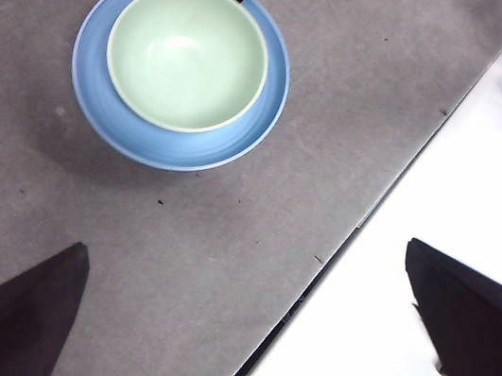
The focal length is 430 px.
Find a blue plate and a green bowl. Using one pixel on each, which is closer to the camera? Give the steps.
Blue plate: pixel (157, 146), depth: about 38.5 cm
Green bowl: pixel (188, 49), depth: about 43.3 cm
Depths: 38.5 < 43.3
Closer to the camera: blue plate
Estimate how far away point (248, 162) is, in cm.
42.8
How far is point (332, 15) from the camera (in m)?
0.50
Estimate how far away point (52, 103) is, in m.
0.42
